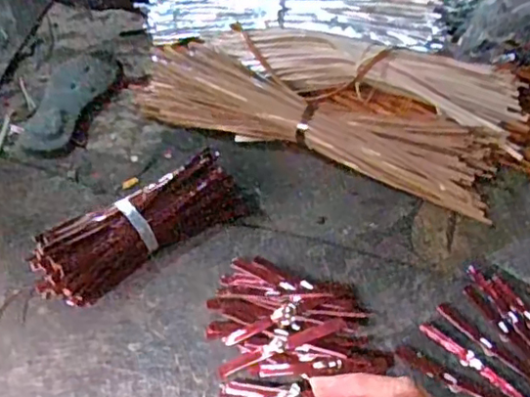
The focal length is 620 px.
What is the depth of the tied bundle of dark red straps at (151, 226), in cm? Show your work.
Edges: (36, 287), (238, 186)
Actual size ~ 27.4 cm
Size in pixels = sqrt((238 - 36)**2 + (287 - 186)**2) = 226 px
Distance from the camera = focal length * actual size / size in pixels = 620 * 27.4 / 226 = 75.2 cm
